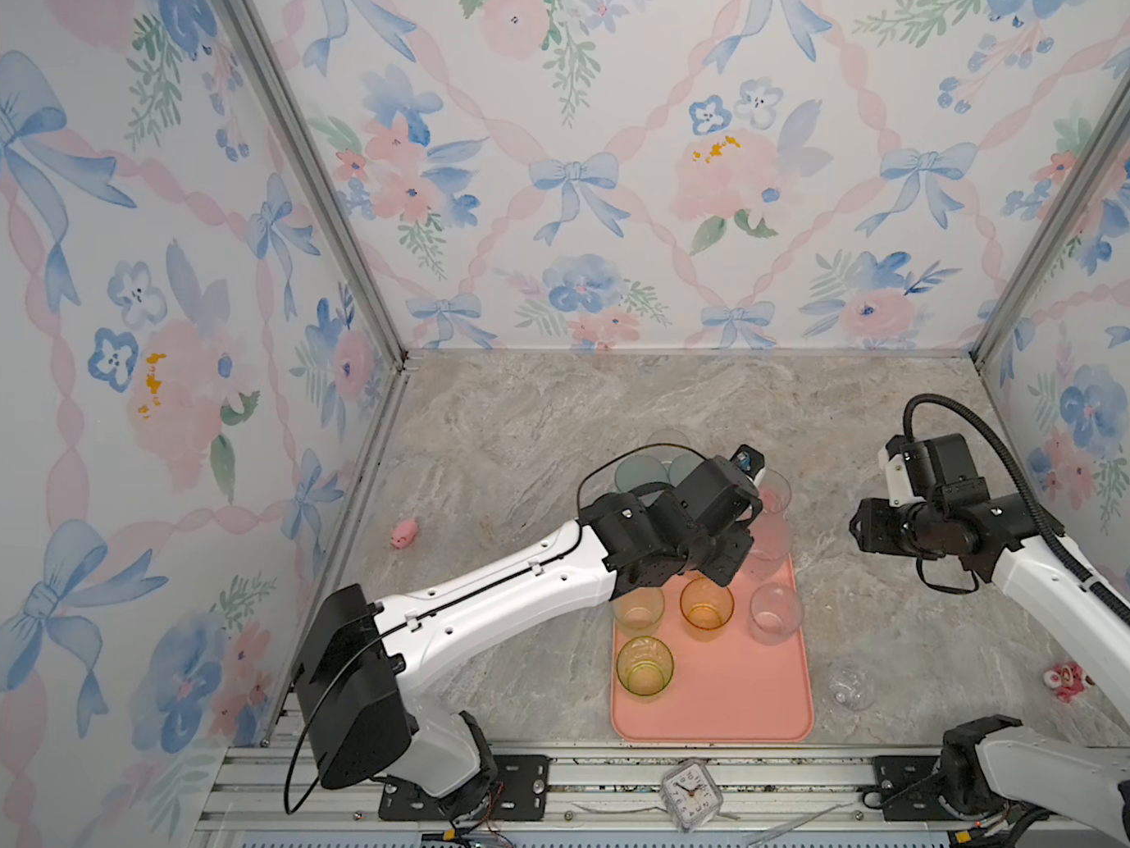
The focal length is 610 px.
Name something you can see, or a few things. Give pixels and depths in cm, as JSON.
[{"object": "green glass cup", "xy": [645, 666], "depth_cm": 84.6}, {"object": "small clear glass", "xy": [853, 688], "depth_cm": 82.4}, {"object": "pink toy pig", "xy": [402, 535], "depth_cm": 95.6}, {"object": "clear plastic stick", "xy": [784, 829], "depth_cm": 73.2}, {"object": "small white clock", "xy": [690, 791], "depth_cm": 73.8}]
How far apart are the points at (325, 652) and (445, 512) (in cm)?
58.8
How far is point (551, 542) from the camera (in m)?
0.508
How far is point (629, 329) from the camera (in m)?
1.245
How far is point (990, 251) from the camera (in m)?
1.107
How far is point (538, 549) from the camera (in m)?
0.502
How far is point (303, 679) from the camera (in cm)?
45.8
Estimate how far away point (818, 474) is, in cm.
106.9
